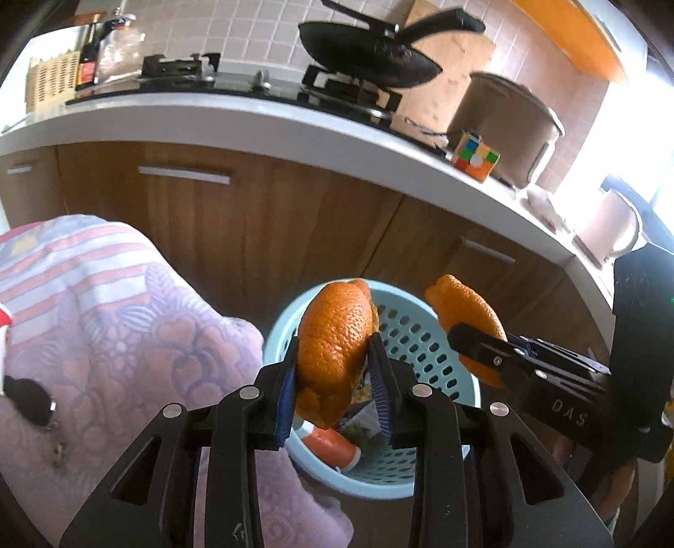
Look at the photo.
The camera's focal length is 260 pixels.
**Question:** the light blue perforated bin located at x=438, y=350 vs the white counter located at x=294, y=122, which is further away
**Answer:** the light blue perforated bin

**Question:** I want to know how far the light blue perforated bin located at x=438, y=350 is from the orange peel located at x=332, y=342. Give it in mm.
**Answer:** 298 millimetres

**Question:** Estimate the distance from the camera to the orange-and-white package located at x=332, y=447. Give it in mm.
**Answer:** 311 millimetres

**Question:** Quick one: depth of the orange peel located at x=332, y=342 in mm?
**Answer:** 103 millimetres

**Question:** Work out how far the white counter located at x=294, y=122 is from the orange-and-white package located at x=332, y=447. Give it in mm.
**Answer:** 413 millimetres

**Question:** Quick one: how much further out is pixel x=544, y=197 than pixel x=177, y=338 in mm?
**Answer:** 217 millimetres

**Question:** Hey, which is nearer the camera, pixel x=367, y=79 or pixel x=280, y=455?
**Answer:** pixel x=280, y=455

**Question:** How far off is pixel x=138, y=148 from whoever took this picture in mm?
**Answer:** 237 millimetres

